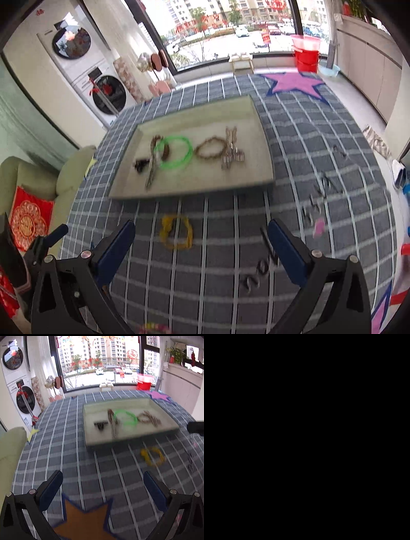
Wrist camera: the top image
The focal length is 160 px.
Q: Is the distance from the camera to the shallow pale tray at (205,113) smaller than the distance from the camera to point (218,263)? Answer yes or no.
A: no
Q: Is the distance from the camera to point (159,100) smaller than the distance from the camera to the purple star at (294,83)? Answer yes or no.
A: no
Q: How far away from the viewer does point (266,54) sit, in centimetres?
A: around 135 cm
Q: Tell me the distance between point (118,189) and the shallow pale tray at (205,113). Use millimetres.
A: around 245 mm
